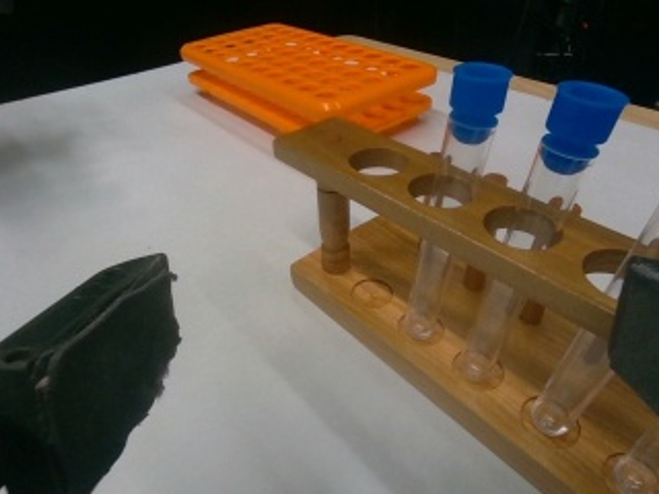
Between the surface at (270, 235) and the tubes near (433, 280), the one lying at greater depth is the surface at (270, 235).
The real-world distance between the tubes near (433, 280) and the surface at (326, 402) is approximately 2.7 inches.
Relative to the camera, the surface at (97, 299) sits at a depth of 2.8 inches.
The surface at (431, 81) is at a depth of 14.3 inches.
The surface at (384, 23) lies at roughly 62.6 inches from the camera.
